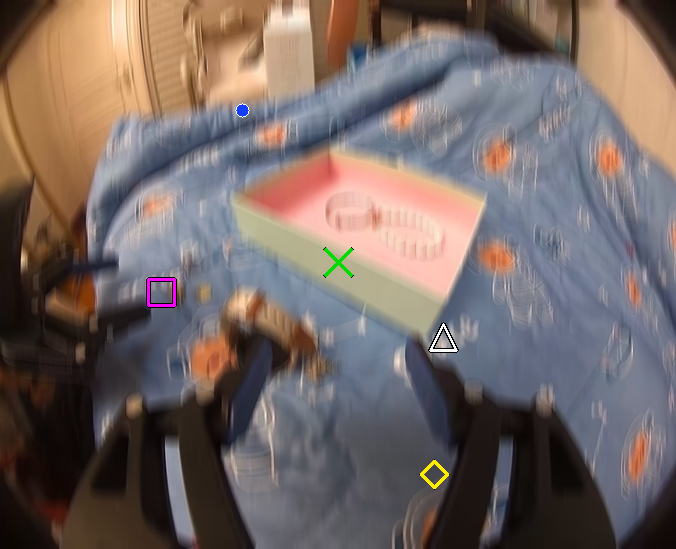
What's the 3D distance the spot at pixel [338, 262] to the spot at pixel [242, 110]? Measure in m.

0.326 m.

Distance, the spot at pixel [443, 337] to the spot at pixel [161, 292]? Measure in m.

0.242 m.

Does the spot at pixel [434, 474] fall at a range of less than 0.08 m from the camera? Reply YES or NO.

NO.

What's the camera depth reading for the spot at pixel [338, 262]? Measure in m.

0.179 m.

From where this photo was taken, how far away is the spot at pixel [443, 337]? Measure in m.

0.175 m.

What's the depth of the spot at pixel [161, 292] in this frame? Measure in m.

0.198 m.

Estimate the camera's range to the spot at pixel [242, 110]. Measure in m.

0.330 m.

